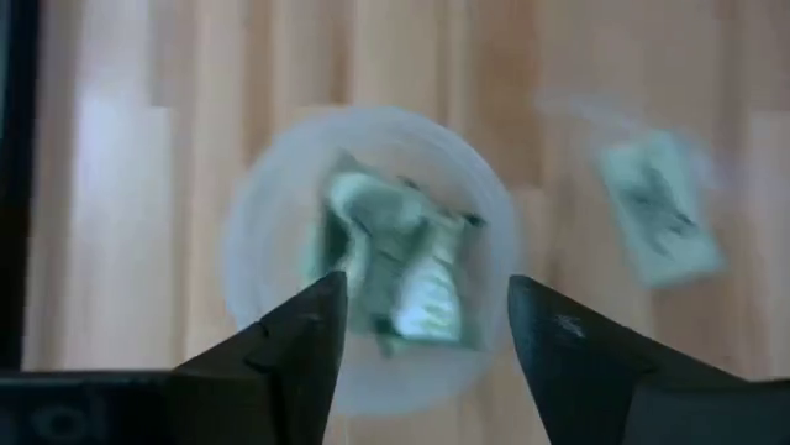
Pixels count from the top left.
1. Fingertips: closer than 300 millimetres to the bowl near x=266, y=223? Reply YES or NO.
YES.
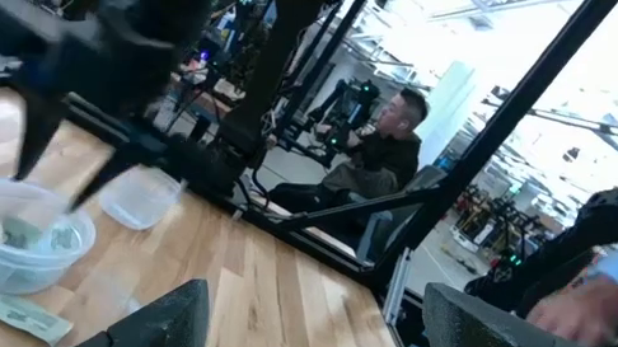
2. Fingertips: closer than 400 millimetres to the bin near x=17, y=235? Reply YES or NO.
YES.
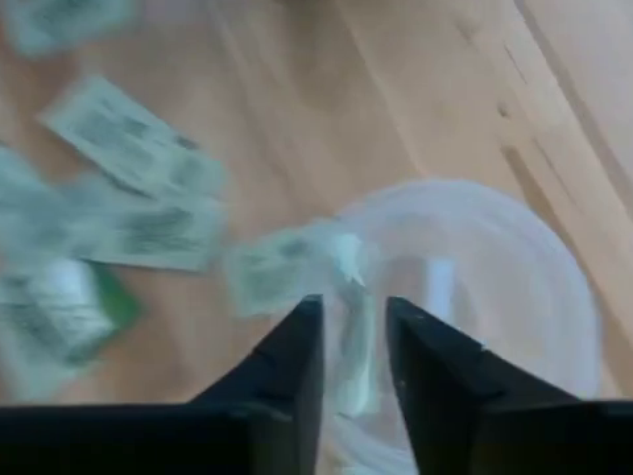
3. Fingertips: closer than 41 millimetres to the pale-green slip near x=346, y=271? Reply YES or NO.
NO.
